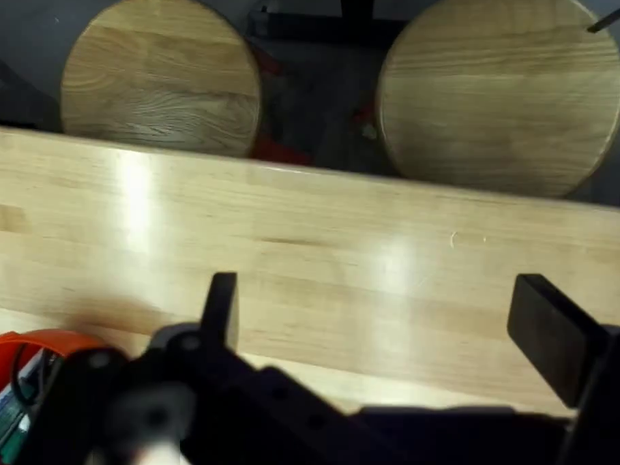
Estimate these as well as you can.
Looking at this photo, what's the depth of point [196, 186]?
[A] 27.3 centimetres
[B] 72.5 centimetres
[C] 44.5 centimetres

C

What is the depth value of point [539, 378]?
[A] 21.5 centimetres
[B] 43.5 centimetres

B

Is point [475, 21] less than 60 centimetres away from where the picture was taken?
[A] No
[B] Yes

A

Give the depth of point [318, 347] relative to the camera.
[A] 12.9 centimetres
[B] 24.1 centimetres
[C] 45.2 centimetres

C

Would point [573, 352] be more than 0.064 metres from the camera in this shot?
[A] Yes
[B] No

A

